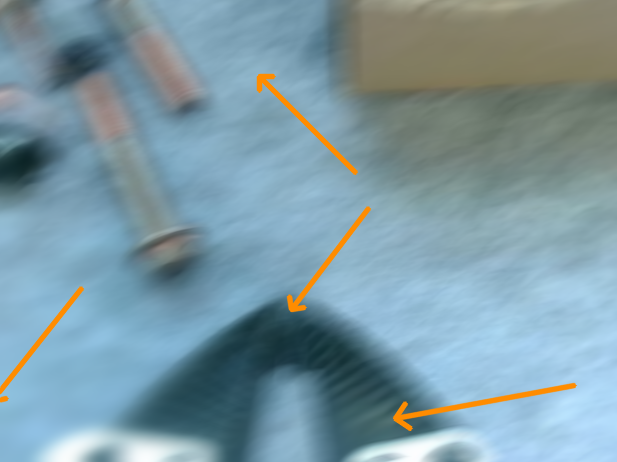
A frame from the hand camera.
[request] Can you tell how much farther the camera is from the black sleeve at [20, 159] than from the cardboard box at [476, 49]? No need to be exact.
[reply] Looks like 3 cm.
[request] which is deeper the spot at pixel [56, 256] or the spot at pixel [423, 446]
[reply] The farther one is the spot at pixel [56, 256].
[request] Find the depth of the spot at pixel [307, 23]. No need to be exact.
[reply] Looks like 15 cm.
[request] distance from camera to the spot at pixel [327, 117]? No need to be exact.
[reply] Roughly 15 cm from the viewpoint.
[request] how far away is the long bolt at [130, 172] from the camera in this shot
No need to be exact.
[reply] Close to 14 cm.
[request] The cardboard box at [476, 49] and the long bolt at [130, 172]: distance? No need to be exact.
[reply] Looks like 11 cm.
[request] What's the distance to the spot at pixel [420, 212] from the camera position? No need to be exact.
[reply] The camera is 14 cm from the spot at pixel [420, 212].
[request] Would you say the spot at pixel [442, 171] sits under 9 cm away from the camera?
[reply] Nope.
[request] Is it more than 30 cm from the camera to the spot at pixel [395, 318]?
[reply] Nope.
